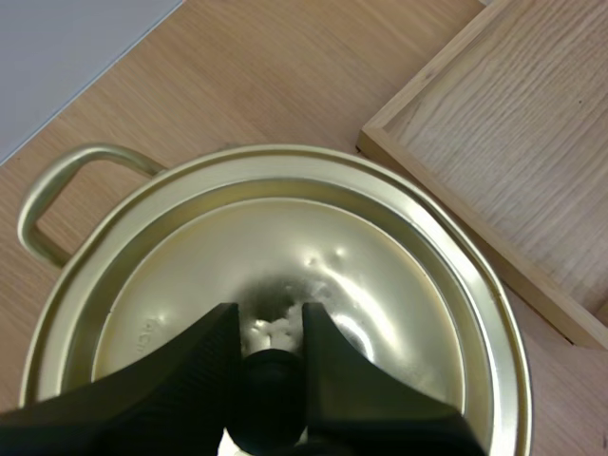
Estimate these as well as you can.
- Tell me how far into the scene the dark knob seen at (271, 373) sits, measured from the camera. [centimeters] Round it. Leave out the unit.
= 11
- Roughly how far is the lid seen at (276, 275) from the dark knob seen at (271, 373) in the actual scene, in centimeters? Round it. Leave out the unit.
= 4
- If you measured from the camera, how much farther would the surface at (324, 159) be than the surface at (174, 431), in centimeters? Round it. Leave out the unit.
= 7
